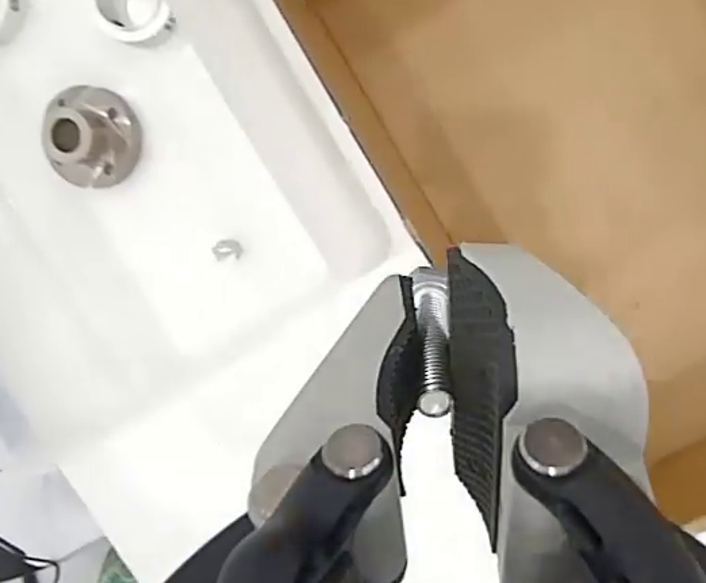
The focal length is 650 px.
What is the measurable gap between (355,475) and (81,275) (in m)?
0.371

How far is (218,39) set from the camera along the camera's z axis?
0.366 metres

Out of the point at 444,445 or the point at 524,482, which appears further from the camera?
the point at 444,445

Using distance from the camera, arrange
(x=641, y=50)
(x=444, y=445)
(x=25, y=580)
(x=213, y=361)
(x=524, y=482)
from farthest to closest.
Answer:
(x=25, y=580)
(x=213, y=361)
(x=444, y=445)
(x=641, y=50)
(x=524, y=482)

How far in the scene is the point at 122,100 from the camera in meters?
0.386

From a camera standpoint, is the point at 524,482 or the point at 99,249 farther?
the point at 99,249

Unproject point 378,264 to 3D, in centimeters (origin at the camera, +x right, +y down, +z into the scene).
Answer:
(1.1, -1.4, 36.4)

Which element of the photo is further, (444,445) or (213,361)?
(213,361)

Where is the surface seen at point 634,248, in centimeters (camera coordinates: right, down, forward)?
(14.1, -2.2, 31.8)

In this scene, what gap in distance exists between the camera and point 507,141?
330mm

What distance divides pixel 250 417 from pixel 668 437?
0.789ft

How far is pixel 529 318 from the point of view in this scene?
0.331 feet

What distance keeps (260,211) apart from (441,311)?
0.265 metres

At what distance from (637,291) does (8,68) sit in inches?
14.58

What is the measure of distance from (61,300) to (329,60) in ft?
0.748

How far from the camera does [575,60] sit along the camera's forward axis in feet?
1.028

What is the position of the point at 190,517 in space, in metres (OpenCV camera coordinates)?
(-0.102, 0.141, 0.430)

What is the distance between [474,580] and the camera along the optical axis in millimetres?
380

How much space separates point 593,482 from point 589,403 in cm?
1.7

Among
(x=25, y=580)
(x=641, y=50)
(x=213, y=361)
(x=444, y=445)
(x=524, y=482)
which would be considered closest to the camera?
(x=524, y=482)

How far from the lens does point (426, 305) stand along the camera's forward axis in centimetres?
12.7

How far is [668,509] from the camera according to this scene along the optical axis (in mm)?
286

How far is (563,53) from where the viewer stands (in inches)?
12.38
